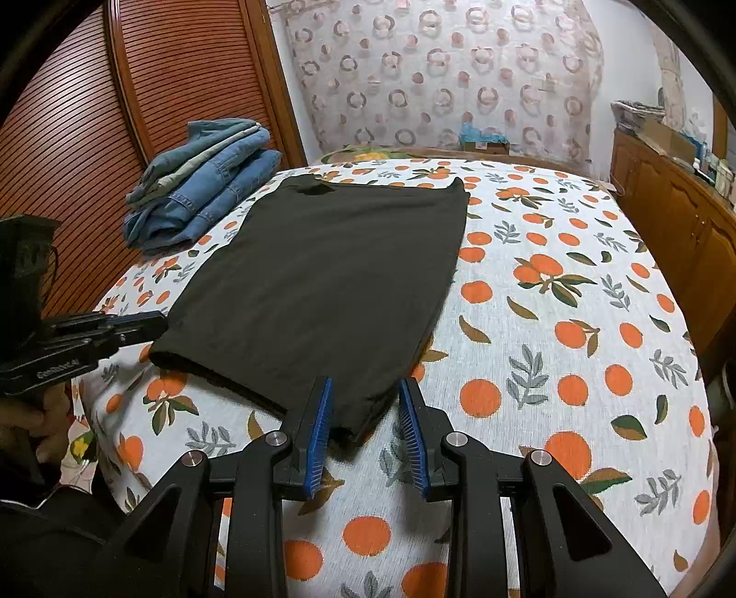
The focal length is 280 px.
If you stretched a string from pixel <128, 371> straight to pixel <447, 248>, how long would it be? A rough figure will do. approximately 28cm
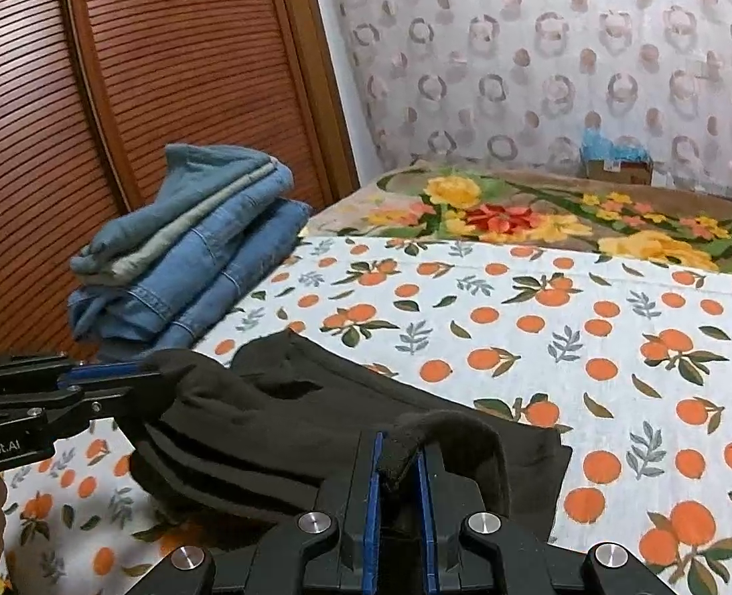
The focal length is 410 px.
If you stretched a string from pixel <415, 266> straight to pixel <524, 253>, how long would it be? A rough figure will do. approximately 10cm
